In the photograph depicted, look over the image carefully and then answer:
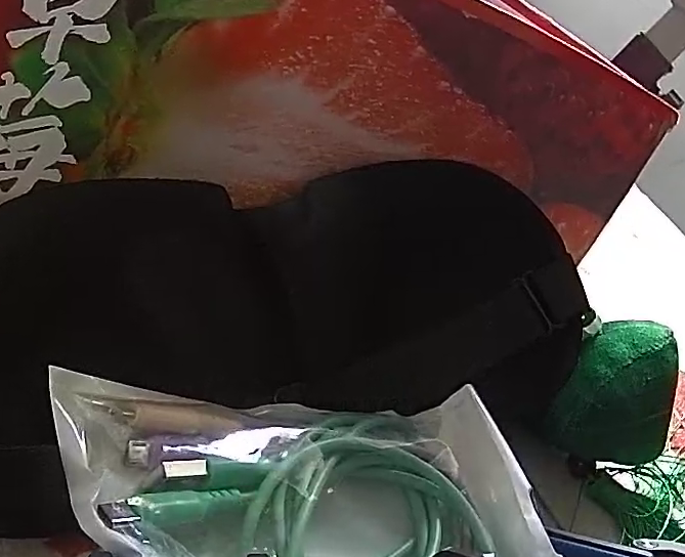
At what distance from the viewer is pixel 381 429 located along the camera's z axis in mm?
221

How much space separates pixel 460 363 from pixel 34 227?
0.138 m

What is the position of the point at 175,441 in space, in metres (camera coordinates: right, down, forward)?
(-0.039, 0.038, 0.172)

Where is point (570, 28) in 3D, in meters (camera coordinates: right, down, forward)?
(0.395, -0.421, 1.200)

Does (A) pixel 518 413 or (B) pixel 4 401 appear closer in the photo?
(B) pixel 4 401

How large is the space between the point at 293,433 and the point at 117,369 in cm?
4.9

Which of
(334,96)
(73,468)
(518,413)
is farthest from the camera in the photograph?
(518,413)

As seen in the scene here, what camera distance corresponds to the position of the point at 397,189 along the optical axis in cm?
26.0

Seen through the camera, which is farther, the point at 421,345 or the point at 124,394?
the point at 421,345

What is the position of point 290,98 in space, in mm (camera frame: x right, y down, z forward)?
(-15, -55, 231)

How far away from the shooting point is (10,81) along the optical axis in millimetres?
192

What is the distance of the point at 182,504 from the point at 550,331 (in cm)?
15.8

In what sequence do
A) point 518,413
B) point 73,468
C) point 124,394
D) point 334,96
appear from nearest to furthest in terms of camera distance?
point 73,468
point 124,394
point 334,96
point 518,413

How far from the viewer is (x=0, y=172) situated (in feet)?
0.680

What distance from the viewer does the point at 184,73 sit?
0.695 feet

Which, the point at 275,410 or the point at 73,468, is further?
the point at 275,410

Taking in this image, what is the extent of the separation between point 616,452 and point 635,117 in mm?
131

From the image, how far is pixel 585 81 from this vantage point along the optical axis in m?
0.270

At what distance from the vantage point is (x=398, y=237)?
257mm

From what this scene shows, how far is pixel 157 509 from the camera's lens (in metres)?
0.154

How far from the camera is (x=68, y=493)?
15.9 cm

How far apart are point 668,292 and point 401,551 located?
42.9 centimetres

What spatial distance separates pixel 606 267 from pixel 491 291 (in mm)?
283
